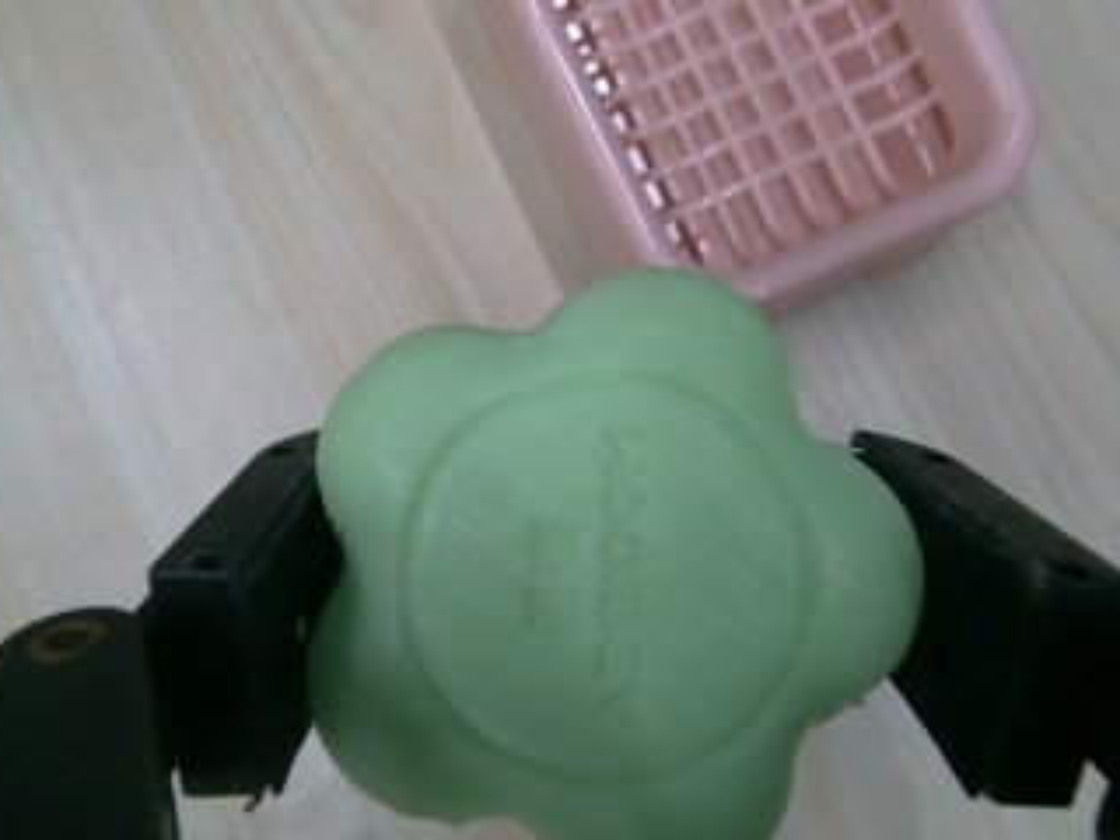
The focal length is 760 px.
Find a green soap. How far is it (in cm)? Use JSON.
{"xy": [628, 596], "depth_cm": 6.8}
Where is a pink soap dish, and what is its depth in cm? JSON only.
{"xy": [775, 134], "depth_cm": 16.0}
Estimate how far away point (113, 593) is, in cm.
17.1
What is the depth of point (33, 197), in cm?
17.9
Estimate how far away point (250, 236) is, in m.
0.18
